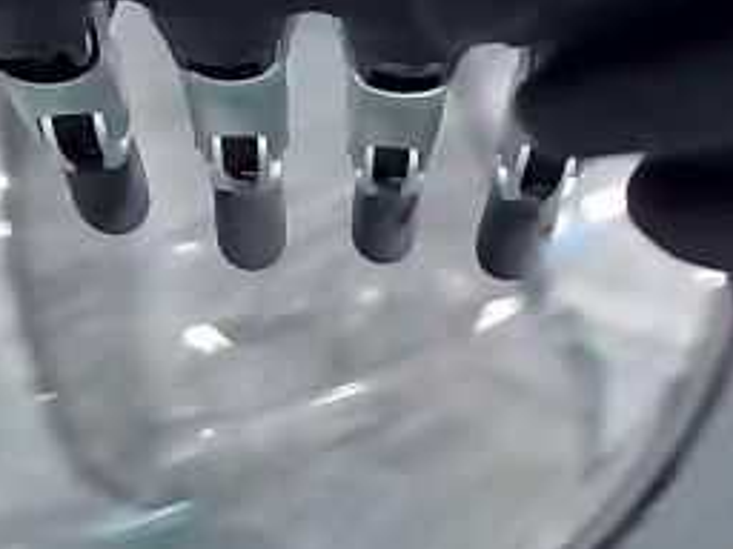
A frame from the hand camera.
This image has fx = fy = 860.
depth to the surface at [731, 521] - 7.1 inches
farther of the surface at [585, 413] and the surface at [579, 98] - the surface at [585, 413]
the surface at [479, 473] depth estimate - 9.2 inches
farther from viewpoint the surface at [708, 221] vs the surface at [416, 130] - the surface at [416, 130]
